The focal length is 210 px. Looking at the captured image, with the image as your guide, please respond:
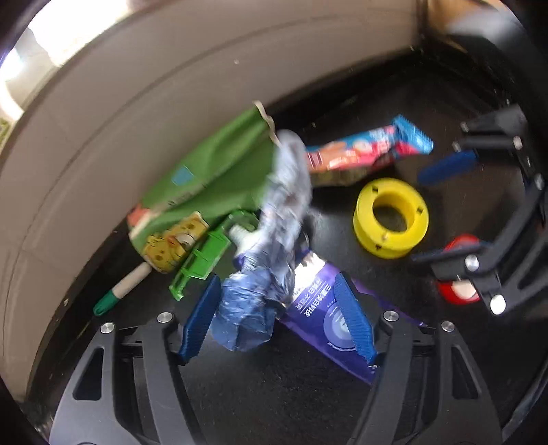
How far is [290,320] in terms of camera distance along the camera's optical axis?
12.5 cm

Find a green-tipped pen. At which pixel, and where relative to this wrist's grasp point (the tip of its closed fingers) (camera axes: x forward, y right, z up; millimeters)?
(120, 291), offset (8, -130, -19)

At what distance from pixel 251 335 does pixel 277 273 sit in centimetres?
3.6

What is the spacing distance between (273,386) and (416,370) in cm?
9.8

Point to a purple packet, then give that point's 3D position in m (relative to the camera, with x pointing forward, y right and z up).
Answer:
(322,308), at (0.124, 0.030, -0.050)

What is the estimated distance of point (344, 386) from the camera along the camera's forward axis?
0.103 metres

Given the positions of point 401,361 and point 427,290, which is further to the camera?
point 427,290

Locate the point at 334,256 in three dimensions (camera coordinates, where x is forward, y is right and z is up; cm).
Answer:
(14.3, 4.2, -2.0)

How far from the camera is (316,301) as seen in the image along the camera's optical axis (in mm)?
126

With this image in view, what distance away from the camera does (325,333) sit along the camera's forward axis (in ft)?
0.384

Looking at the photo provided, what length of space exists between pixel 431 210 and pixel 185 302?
192mm

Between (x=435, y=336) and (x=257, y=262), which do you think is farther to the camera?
(x=257, y=262)

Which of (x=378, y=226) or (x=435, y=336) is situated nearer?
(x=435, y=336)

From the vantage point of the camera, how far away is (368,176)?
0.168 metres

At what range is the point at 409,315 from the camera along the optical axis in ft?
0.380

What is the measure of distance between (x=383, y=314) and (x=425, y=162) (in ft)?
0.588

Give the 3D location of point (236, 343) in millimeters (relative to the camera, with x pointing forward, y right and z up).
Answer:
(97, -19, -59)

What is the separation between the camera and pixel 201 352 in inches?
4.91

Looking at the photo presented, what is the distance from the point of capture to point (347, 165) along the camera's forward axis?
0.136 meters

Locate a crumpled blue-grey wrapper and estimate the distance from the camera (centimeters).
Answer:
(253, 301), 9.7 centimeters
